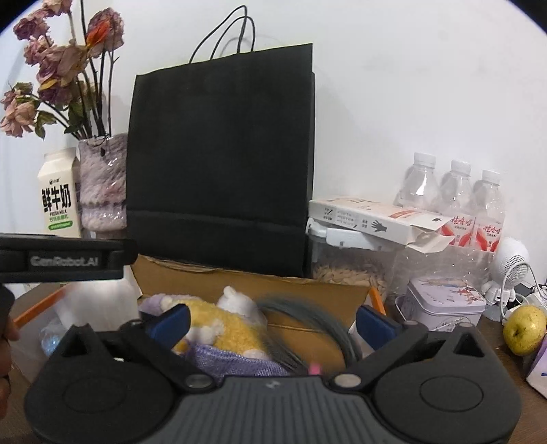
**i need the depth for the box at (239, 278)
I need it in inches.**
11

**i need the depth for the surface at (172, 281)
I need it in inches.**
12

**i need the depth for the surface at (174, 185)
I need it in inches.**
11

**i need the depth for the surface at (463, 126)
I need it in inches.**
11

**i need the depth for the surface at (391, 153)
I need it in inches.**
13

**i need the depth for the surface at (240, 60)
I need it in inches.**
9

